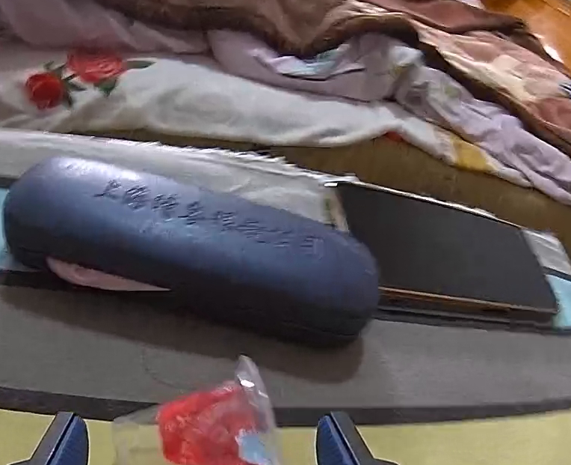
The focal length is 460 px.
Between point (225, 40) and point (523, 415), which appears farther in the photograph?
point (225, 40)

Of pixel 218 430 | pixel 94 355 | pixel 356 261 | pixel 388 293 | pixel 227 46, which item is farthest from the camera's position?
pixel 227 46

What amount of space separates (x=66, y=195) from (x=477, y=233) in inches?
8.78

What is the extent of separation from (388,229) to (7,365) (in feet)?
0.596

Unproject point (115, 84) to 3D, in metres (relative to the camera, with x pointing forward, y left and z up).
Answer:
(0.511, 0.197, 0.184)

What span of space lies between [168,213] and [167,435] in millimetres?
80

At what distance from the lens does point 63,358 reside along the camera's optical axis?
131 millimetres

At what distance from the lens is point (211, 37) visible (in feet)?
2.007

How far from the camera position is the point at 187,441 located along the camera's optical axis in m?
0.102

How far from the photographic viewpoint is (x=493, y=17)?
54.94 inches

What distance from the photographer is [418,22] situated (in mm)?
1306

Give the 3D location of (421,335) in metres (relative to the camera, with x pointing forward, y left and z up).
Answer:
(0.196, -0.062, -0.043)

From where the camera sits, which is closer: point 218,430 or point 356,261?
point 218,430

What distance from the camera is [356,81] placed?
0.654 metres

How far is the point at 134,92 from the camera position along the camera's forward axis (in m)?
0.517

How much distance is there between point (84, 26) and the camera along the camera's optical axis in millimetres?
505

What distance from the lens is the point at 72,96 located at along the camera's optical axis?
0.485 m

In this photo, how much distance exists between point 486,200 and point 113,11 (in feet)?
2.101

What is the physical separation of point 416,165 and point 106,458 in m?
0.632

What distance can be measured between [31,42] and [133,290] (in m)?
0.506

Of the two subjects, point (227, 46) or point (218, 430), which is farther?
point (227, 46)

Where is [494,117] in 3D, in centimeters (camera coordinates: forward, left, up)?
(78.6, -39.6, 22.2)

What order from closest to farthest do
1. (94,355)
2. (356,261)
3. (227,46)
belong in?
(94,355), (356,261), (227,46)
